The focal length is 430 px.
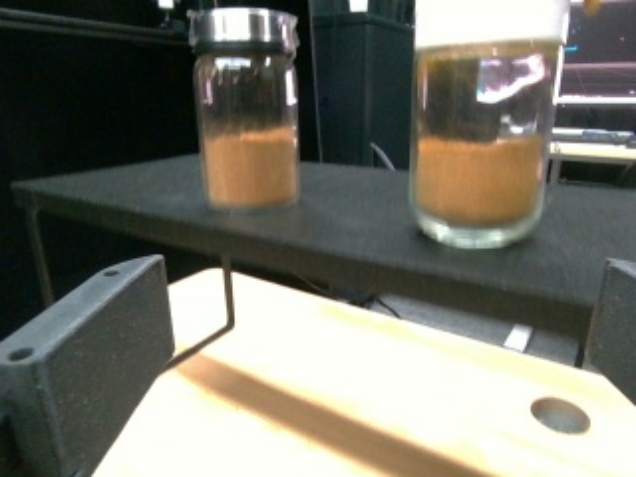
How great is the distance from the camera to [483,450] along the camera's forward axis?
0.832 feet

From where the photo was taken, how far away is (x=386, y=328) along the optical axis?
38.6 centimetres

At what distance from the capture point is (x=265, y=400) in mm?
302

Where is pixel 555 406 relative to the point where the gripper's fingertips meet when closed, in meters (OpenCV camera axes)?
(0.149, 0.109, 0.175)

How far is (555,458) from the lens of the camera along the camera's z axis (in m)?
0.25

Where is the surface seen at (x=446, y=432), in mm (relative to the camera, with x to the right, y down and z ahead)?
(81, 122, 268)

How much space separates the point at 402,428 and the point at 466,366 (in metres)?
0.09

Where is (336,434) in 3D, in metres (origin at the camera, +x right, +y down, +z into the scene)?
(0.012, 0.123, 0.270)

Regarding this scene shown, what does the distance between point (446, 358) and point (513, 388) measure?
0.06 m

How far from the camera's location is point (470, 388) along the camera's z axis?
0.31 m

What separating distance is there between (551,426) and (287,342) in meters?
0.20

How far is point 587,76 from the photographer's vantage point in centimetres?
200.2

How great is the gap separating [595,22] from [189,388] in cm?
240.0

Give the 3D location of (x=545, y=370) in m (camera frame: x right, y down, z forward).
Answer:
(0.176, 0.102, 0.324)

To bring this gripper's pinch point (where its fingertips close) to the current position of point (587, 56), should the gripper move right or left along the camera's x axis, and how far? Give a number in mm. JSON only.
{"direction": "right", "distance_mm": 1268}

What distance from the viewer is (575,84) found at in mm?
2037

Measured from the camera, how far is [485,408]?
0.943 ft

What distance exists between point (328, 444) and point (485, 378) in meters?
0.13

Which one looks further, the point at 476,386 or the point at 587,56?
the point at 587,56

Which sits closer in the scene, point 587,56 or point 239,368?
point 239,368

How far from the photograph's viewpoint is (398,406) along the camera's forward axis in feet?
0.96

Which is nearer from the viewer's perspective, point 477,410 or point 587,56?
point 477,410

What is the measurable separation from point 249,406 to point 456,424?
138 millimetres

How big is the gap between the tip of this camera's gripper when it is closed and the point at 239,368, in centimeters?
25.4
